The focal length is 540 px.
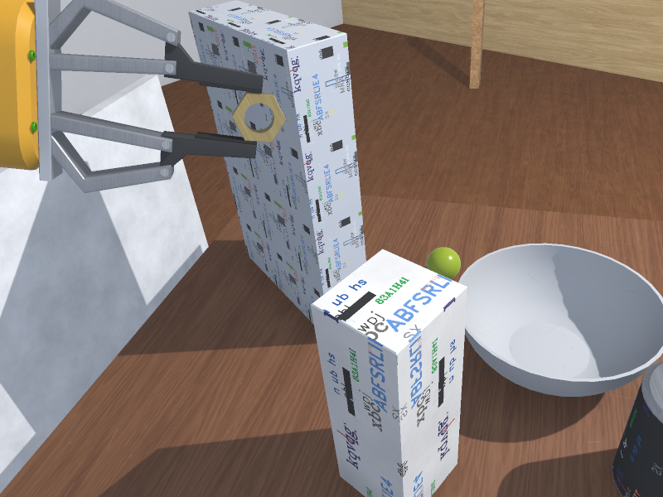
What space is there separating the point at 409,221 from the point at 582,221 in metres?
0.225

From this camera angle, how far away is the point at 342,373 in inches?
14.22

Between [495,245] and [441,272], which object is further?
[495,245]

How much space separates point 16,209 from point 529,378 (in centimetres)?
58.0

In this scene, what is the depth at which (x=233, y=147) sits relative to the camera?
0.990 ft

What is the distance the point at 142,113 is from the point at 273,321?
1.331 ft

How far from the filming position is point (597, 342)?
541 mm

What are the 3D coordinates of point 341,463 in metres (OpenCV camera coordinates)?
(0.008, 0.175, 0.444)

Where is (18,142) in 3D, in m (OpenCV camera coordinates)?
(-0.154, -0.052, 0.268)

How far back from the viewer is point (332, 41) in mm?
421

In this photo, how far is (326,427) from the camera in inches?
19.77

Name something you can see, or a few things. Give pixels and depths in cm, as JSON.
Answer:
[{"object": "bowl", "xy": [562, 318], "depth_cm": 57.2}, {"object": "box", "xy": [306, 156], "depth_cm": 45.8}, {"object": "ball", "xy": [444, 262], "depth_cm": 62.4}]

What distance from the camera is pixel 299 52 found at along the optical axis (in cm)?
41.0

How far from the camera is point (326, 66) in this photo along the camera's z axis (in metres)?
0.428

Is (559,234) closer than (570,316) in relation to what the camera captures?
No

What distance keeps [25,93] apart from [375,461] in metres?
0.321

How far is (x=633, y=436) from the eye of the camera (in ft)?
1.281

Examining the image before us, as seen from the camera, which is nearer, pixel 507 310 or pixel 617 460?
pixel 617 460
